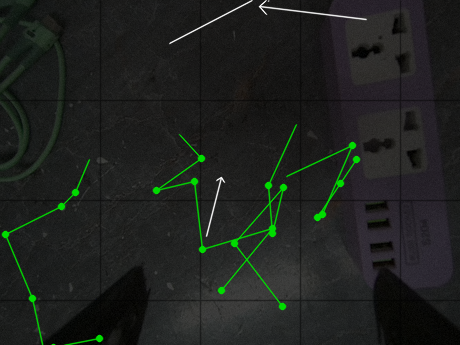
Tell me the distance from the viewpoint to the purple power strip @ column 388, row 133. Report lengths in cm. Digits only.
12.7

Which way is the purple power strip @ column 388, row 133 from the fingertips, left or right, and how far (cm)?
right: 7.1

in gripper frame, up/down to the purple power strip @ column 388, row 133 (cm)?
up: 3.6

